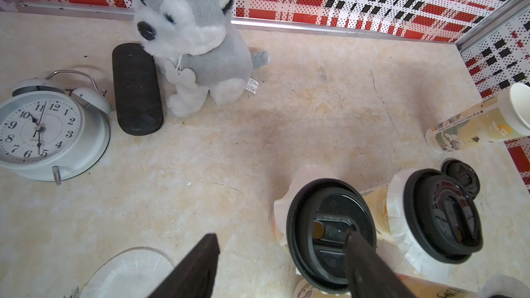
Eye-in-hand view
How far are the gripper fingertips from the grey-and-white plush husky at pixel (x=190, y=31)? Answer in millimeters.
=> Roughly 230 mm.
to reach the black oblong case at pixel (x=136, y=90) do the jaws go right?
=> No.
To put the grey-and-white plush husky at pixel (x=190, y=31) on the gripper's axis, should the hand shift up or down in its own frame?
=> It's up.
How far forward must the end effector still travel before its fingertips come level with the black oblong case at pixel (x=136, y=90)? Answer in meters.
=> Roughly 0.252 m ahead of the tips.
